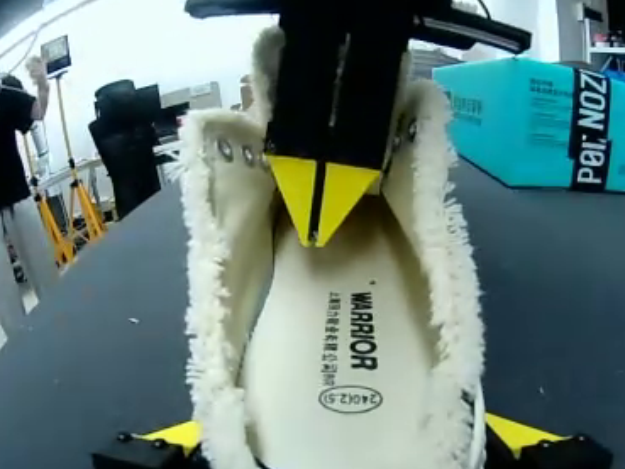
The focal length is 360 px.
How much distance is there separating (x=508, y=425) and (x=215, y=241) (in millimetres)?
100

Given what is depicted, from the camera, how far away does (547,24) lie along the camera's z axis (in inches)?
94.52

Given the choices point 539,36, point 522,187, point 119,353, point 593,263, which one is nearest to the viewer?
point 119,353

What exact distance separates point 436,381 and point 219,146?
4.10 inches

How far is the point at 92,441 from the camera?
0.11 meters

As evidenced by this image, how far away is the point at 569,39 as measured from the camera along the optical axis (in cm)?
231.8

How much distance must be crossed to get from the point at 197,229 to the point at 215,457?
66 millimetres

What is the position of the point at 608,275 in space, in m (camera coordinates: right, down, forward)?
(0.193, 0.020, 0.173)

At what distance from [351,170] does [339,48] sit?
0.150 ft

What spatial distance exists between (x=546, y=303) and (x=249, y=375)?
15.6cm

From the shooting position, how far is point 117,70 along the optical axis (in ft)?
9.31

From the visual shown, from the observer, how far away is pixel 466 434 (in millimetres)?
57

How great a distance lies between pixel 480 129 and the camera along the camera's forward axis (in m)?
0.41

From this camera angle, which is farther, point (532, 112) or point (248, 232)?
point (532, 112)

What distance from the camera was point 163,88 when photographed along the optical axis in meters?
2.99

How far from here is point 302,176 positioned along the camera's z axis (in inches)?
5.20

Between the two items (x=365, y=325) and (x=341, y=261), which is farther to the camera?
(x=341, y=261)

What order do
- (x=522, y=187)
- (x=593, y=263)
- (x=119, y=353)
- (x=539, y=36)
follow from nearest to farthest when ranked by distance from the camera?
(x=119, y=353), (x=593, y=263), (x=522, y=187), (x=539, y=36)

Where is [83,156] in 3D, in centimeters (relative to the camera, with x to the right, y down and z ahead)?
(-216.5, -80.3, 281.8)

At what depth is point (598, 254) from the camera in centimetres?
19.8

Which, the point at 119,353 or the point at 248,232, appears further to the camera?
the point at 119,353

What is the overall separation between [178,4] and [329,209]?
3618 millimetres

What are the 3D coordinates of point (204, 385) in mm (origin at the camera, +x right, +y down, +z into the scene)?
(-25, 33, 72)
